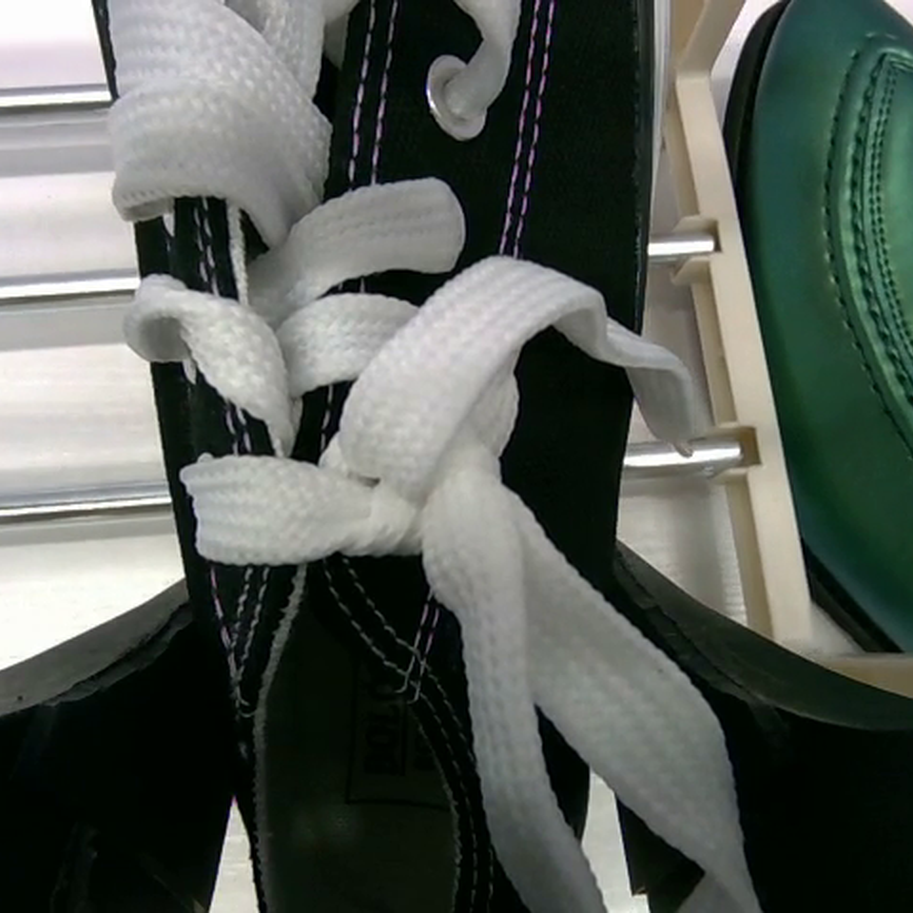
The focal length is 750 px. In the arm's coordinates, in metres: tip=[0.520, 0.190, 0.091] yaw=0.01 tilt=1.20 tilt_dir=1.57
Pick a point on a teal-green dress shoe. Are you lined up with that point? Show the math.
Teal-green dress shoe: pixel (900, 210)
Spot straight below the gripper: (428, 559)
Error right in the picture ≈ 0.112 m
Error up in the picture ≈ 0.083 m
Picture right, in the arm's axes = (cos(yaw), sin(yaw)) = (cos(0.01), sin(0.01)) = (1.000, 0.010)
Picture up, in the arm's axes = (-sin(yaw), cos(yaw)) = (-0.010, 1.000)
Move = error right × picture right + error up × picture up = 0.112 × (1.000, 0.010) + 0.083 × (-0.010, 1.000) = (0.111, 0.084) m
Goal = tip + move = (0.520, 0.190) + (0.111, 0.084) = (0.631, 0.274) m
Distance to move = √(0.111² + 0.084²) = 0.139 m
Lined up (within 0.02 m)? 0.139 ≥ 0.02, so no
